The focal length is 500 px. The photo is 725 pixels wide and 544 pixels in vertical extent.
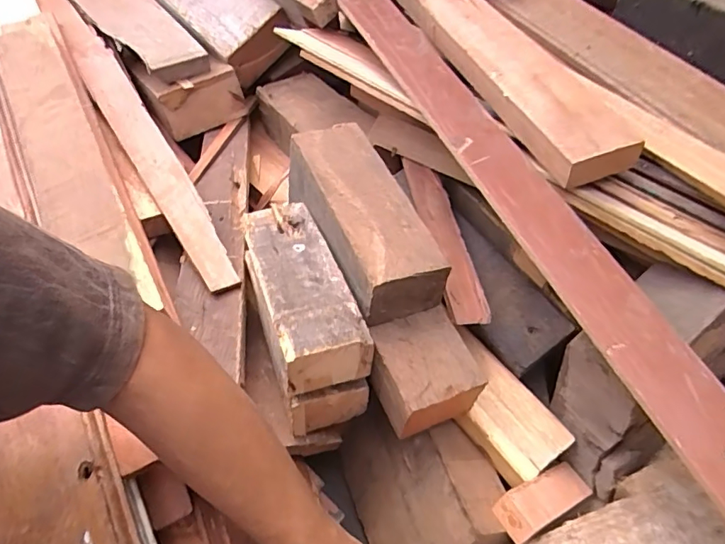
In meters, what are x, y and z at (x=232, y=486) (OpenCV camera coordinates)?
(-0.075, 0.125, 0.288)

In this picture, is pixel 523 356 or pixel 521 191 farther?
pixel 523 356

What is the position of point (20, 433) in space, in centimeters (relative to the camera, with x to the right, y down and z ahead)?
(-25.3, 12.0, 36.2)

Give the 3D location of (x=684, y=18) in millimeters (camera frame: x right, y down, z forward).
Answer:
(370, -292, 586)

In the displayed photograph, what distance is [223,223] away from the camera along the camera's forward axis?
57.6 centimetres

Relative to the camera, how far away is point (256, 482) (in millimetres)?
294

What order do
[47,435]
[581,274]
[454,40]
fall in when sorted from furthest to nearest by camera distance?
[454,40], [581,274], [47,435]

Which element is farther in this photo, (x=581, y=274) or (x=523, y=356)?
(x=523, y=356)

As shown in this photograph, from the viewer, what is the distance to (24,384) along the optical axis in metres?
0.238

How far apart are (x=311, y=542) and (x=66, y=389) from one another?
0.184 metres

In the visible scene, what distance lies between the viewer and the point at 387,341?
1.475ft

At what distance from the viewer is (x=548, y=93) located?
50.1cm

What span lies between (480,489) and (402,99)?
1.331 feet

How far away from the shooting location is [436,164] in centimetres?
58.0

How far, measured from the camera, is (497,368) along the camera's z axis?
0.522 meters

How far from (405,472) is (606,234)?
0.296 metres

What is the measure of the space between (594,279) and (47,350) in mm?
382

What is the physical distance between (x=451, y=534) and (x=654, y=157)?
1.262 ft

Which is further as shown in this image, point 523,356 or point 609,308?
point 523,356

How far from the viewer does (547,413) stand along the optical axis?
1.627ft

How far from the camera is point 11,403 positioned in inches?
9.86

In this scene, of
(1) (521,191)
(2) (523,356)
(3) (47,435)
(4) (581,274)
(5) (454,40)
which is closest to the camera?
(3) (47,435)

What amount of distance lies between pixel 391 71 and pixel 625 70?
26.4cm
